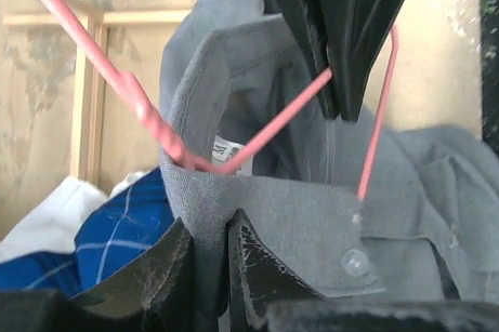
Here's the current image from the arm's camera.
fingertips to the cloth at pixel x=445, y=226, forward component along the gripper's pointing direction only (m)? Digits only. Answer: 0.100
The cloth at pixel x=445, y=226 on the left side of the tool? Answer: no
